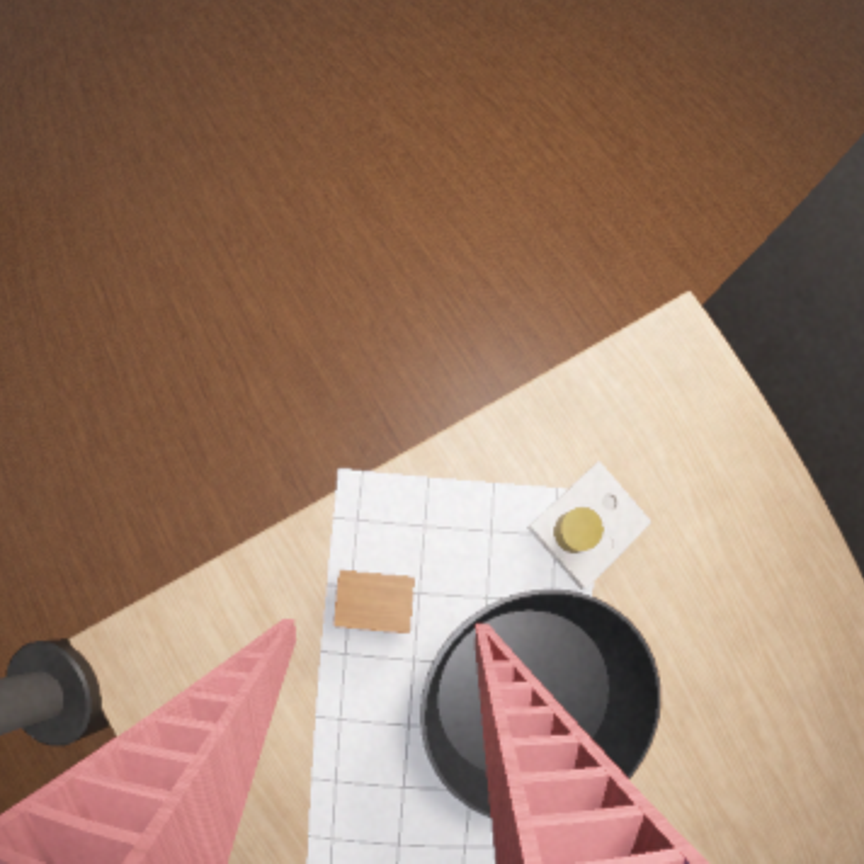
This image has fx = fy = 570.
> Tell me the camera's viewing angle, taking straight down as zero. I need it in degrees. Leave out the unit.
16
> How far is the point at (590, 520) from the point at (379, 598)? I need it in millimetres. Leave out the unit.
164
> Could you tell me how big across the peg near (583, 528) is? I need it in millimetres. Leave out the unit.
33
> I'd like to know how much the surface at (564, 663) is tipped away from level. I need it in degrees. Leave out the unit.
0
